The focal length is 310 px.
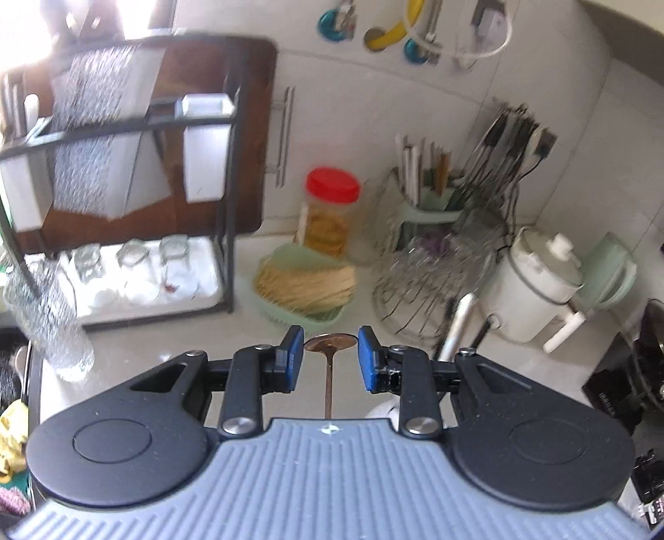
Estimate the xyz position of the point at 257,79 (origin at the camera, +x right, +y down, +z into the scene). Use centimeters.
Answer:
(-10.0, -24.4, 35.9)

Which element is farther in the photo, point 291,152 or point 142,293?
point 291,152

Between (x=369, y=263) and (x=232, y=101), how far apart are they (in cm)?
40.7

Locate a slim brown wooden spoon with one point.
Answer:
(329, 357)

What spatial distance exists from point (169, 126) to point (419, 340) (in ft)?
1.541

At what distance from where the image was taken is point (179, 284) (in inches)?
16.52

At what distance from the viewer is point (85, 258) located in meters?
0.336

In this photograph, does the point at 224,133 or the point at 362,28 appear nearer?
the point at 224,133

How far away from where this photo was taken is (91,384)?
0.957ft

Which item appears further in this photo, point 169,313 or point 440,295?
point 440,295

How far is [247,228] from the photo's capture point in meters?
0.455

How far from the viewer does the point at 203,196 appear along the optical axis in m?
0.319

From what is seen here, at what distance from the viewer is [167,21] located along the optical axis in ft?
0.894

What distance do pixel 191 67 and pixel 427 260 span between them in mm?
441

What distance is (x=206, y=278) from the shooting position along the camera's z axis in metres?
0.467

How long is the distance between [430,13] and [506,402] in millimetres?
549

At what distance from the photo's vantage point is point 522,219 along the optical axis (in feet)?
3.204

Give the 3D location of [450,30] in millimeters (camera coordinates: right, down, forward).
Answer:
(214, -414, 414)
